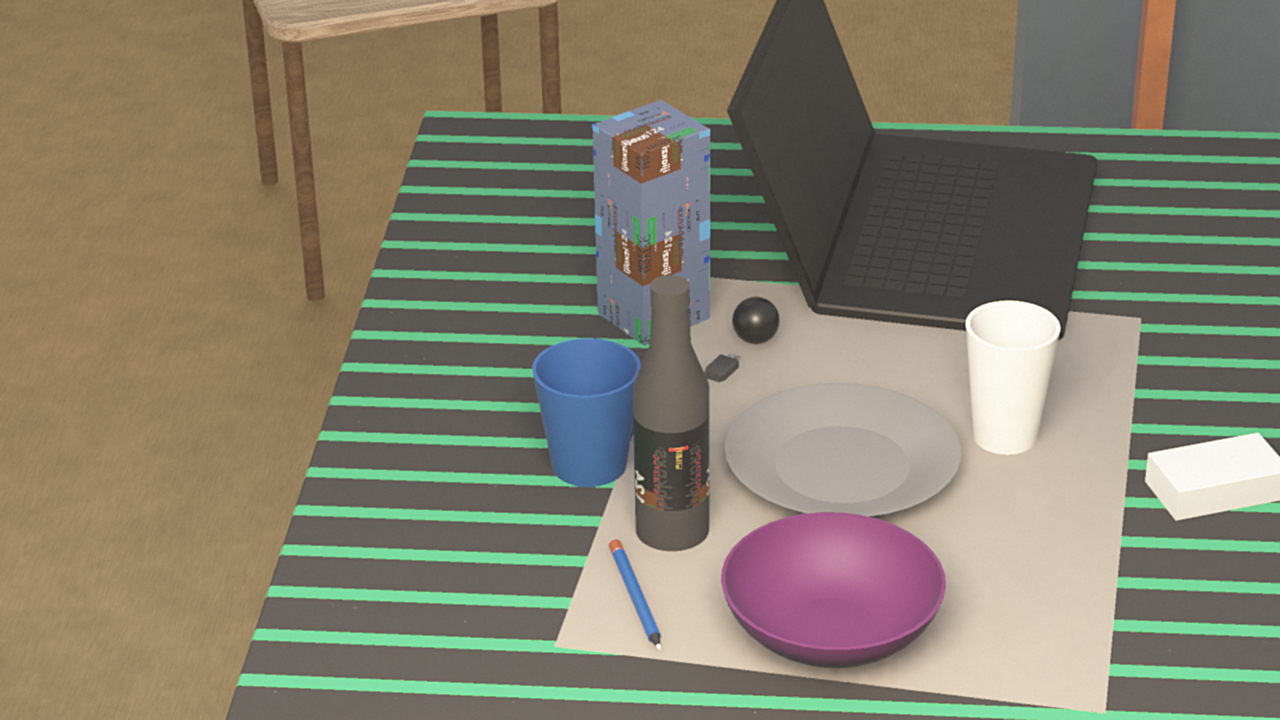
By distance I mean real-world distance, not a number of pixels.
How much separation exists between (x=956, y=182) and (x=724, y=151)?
0.24 metres

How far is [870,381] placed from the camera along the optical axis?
2.31m

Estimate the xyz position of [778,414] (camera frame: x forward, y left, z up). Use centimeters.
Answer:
(224.1, -11.8, -4.6)

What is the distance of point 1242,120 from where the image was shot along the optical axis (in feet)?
12.51

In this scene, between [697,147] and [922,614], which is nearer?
[922,614]

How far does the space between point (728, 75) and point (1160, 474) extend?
8.284 feet

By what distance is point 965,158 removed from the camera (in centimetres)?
262.2

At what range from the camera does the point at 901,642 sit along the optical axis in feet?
6.34

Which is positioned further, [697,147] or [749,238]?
[749,238]

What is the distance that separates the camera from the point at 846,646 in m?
1.99

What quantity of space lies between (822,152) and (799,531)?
554 mm

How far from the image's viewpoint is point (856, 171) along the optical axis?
8.484ft

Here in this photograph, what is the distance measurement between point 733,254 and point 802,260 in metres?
0.13

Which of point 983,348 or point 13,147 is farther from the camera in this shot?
point 13,147

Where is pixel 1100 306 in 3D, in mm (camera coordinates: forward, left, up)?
(2406, -422, 49)

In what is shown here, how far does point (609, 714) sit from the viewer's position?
193.7 cm

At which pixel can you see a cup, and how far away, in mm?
[587, 408], 2122 mm

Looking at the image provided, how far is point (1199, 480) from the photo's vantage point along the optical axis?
212.4 centimetres
